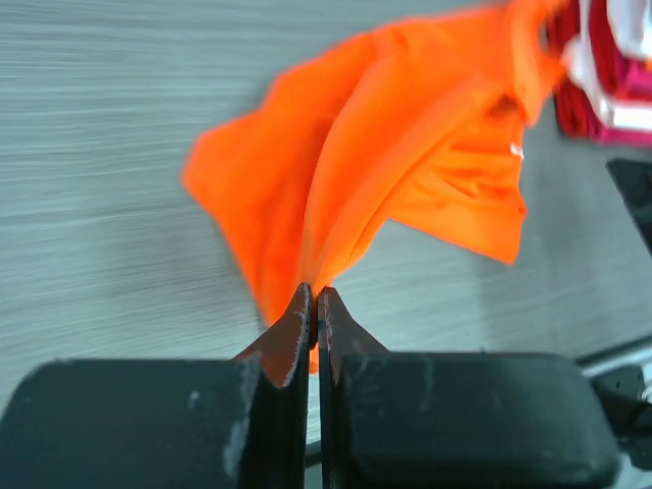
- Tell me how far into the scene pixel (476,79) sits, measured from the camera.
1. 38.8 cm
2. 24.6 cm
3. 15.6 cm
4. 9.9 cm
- 1
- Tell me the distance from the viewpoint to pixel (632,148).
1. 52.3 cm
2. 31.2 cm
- 1
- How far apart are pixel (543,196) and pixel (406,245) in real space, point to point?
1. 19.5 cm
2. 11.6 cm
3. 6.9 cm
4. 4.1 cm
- 1
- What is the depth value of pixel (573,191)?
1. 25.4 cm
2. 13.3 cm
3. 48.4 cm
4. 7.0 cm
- 3
